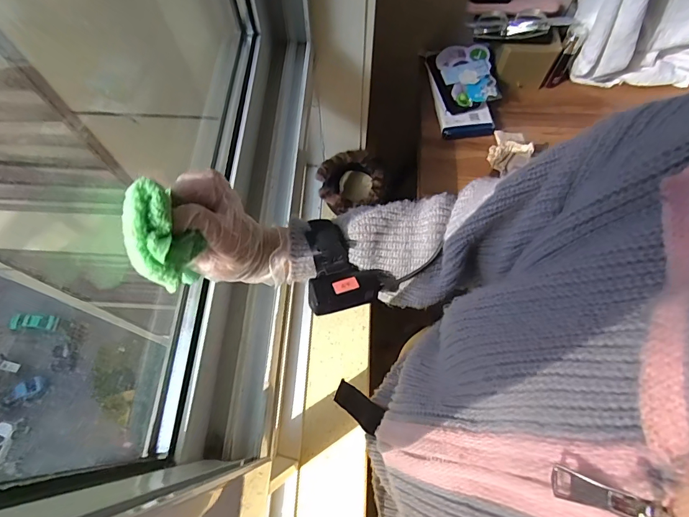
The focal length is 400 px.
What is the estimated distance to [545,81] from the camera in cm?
92.6

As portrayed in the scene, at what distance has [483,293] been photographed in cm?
27.4

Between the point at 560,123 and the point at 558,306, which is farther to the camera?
the point at 560,123

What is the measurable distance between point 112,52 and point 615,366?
1.155m

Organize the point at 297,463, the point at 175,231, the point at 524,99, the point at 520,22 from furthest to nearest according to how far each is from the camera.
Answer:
the point at 524,99
the point at 520,22
the point at 297,463
the point at 175,231

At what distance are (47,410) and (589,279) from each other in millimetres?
325

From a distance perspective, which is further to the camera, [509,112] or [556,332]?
[509,112]

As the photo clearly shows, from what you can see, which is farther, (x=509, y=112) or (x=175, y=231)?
(x=509, y=112)

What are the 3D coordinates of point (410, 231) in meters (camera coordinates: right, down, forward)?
(0.066, -0.027, 0.398)

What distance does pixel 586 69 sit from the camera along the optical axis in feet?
2.797

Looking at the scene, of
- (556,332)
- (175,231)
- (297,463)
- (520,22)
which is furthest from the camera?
(520,22)

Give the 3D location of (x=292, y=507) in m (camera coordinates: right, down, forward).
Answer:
(-0.093, 0.447, 0.710)

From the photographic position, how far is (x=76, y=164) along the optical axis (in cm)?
148.2

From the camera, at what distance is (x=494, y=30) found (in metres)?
0.843

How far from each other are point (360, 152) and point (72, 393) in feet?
2.563

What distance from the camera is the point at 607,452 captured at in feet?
0.518

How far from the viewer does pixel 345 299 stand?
0.381m

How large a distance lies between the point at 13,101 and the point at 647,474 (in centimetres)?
167.9

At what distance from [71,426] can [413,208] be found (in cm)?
33.8

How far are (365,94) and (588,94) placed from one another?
0.550 metres

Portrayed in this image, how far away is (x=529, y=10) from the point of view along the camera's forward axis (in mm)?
855

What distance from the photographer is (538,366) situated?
20.0 cm

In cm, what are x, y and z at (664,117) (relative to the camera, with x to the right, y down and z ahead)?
(17.8, -7.8, 22.2)
